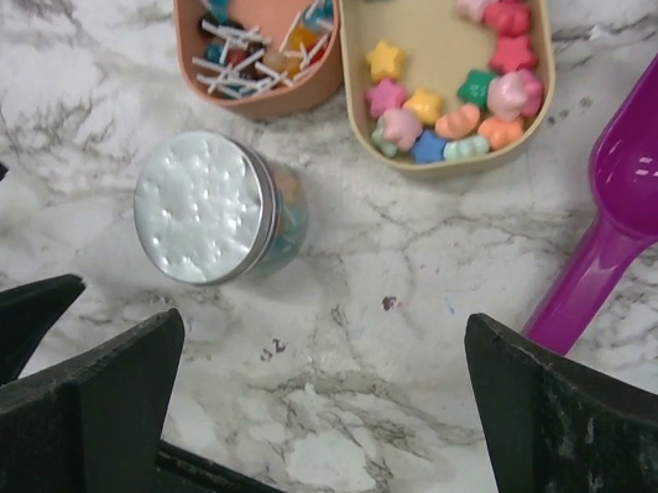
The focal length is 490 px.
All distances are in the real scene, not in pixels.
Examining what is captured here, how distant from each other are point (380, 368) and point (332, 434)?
5.4 cm

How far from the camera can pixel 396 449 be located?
29.1 centimetres

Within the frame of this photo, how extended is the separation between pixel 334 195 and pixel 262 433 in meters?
0.164

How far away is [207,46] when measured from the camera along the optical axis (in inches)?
12.14

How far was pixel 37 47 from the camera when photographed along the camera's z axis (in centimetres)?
39.4

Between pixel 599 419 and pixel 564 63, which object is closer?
pixel 599 419

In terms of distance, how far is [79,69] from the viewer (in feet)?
1.243

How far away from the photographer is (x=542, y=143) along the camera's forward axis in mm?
268

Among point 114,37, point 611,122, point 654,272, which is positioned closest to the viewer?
point 611,122

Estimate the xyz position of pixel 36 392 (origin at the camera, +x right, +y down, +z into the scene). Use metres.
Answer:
(-0.054, 0.027, 0.088)

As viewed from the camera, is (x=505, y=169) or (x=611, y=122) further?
(x=505, y=169)

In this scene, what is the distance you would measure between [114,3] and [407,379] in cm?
34.4

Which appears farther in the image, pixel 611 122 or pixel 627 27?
pixel 627 27

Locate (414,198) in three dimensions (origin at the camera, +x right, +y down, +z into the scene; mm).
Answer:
(52, -29, 291)

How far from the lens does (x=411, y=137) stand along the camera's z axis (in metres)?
0.265

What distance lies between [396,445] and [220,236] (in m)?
0.164

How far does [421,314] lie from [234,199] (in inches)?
5.01

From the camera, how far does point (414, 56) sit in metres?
0.286

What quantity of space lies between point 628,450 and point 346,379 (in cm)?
24.8

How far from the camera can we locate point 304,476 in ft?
1.017

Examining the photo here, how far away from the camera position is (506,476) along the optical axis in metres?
0.111

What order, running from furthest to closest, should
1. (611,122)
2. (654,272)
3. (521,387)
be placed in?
(654,272) > (611,122) > (521,387)

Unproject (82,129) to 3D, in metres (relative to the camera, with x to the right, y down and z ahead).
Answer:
(-0.189, -0.090, 0.377)
